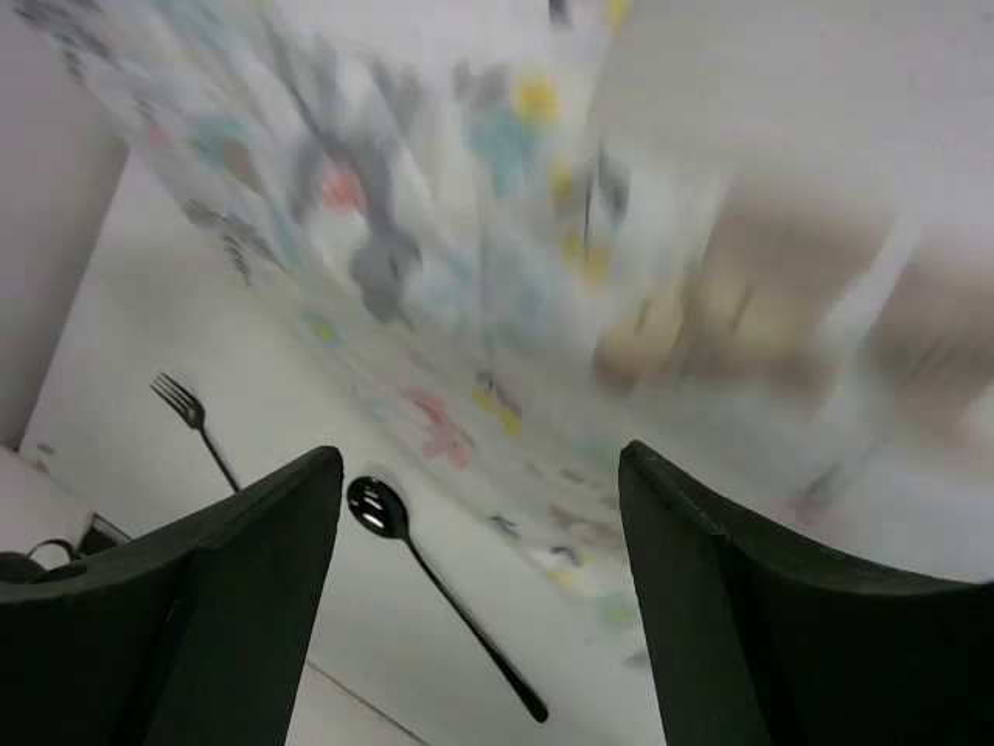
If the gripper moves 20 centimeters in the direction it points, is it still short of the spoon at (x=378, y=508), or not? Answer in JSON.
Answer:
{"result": false}
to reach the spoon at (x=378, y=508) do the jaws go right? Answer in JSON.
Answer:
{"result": false}
